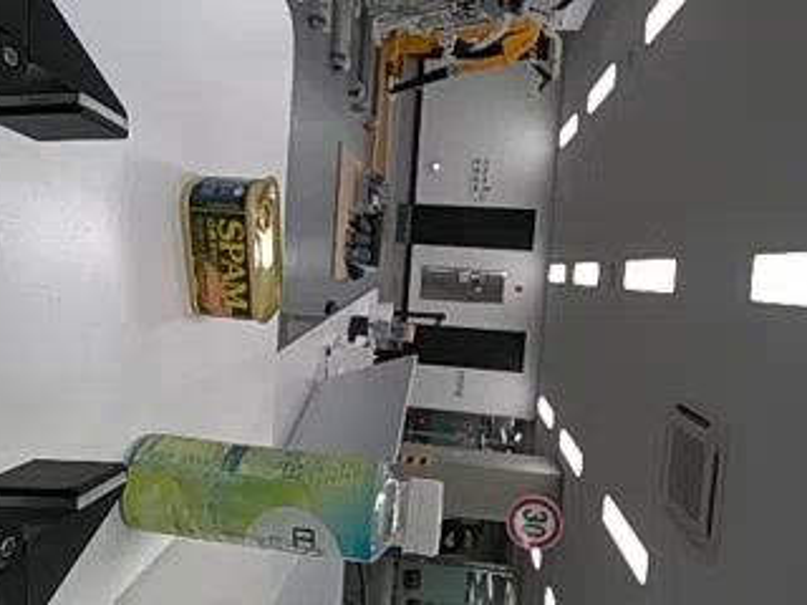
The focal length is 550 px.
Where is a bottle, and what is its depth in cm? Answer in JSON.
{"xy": [319, 505], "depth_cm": 29.0}
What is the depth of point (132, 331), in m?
0.32
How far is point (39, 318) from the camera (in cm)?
24.7
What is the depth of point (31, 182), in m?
0.24
